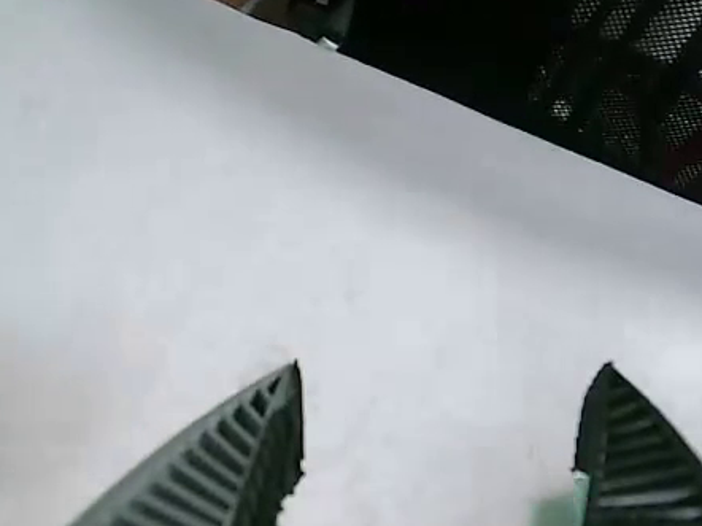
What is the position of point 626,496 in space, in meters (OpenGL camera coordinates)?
(0.036, -0.030, -0.095)

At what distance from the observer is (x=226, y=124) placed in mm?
396

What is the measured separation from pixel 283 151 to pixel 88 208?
11.2 cm

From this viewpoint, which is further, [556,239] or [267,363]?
[556,239]

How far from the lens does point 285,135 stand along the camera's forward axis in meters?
0.405

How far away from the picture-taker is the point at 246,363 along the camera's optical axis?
305 millimetres

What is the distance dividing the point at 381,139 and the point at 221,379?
19.4 cm

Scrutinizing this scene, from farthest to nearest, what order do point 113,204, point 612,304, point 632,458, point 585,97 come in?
1. point 585,97
2. point 612,304
3. point 113,204
4. point 632,458

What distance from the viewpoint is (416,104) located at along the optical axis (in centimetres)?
46.2

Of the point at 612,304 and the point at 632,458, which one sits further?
the point at 612,304

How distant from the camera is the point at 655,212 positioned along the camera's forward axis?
46.1 centimetres

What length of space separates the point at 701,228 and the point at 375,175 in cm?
22.0

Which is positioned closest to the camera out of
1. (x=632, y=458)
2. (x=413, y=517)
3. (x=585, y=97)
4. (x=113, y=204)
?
(x=632, y=458)

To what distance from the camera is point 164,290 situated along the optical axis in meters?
0.315

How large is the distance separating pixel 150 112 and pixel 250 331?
146 mm

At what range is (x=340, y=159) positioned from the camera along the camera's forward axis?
1.333 ft

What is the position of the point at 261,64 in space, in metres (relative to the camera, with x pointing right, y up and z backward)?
(-0.055, 0.122, -0.439)

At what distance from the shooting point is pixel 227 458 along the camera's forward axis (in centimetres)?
10.5

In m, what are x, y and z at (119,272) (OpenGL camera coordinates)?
(-0.101, -0.004, -0.315)

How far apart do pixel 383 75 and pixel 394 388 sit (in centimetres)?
23.4

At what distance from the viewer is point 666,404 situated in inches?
14.17

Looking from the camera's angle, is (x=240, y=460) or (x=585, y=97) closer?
(x=240, y=460)

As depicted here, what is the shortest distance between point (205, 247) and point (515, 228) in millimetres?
180
